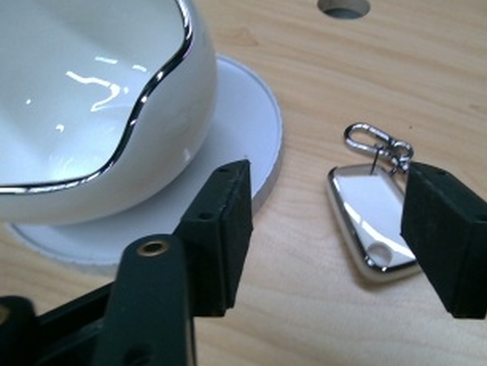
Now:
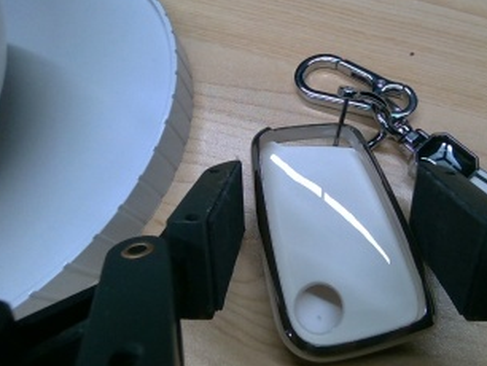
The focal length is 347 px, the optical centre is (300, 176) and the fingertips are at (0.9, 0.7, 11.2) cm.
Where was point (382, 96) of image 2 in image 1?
[394, 148]
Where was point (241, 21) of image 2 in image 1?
[310, 100]
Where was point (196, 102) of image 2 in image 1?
[287, 144]
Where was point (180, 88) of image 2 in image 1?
[283, 135]
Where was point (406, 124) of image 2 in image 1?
[407, 164]
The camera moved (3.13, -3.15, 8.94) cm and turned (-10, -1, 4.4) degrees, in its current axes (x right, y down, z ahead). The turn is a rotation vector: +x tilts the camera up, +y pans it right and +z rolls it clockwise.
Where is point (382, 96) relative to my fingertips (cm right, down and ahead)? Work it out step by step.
Match in image 1: (394, 148)
Lens distortion: small
Without the rotation = (394, 148) rotated by (10, 1, -4.4) degrees = (399, 78)
Disparity in y = 78 − 96 = -18 px
Pixels from centre = 78 − 176 = -98 px
Depth = (focal length × move down − pixels from centre × move ahead) ÷ disparity = (347 × (-3.15) − (-98) × 8.94) ÷ (-18) = (-1093.05 − (-876.12)) ÷ (-18) = -216.93 ÷ (-18) = 12.1 cm
Right of the camera = (x − centre x) × depth ÷ focal length = (382 − 300) × 12.1 ÷ 347 = 2.9 cm
Down from the camera = (y − centre y) × depth ÷ focal length = (96 − 176) × 12.1 ÷ 347 = -2.8 cm
Offset = (right, down, depth) − fingertips = (2.9, -2.8, 12.1) − (0.9, 0.7, 11.2) = (2.0, -3.5, 0.9) cm
Would the fingertips close on that exact spot? no
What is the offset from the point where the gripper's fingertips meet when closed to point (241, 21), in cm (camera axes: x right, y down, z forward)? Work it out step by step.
Match in image 1: (310, 100)
Lens distortion: small
Without the rotation = (310, 100) rotated by (10, 1, -4.4) degrees = (308, 32)
Disparity in x = 308 − 241 = 67 px
Pixels from centre = 308 − 300 = 8 px
Depth = (focal length × move right − pixels from centre × move ahead) ÷ disparity = (347 × 3.13 − 8 × 8.94) ÷ 67 = (1086.11 − 71.52) ÷ 67 = 1014.59 ÷ 67 = 15.1 cm
Right of the camera = (x − centre x) × depth ÷ focal length = (241 − 300) × 15.1 ÷ 347 = -2.6 cm
Down from the camera = (y − centre y) × depth ÷ focal length = (21 − 176) × 15.1 ÷ 347 = -6.7 cm
Offset = (right, down, depth) − fingertips = (-2.6, -6.7, 15.1) − (0.9, 0.7, 11.2) = (-3.5, -7.4, 3.9) cm
Would the fingertips close on that exact spot? no
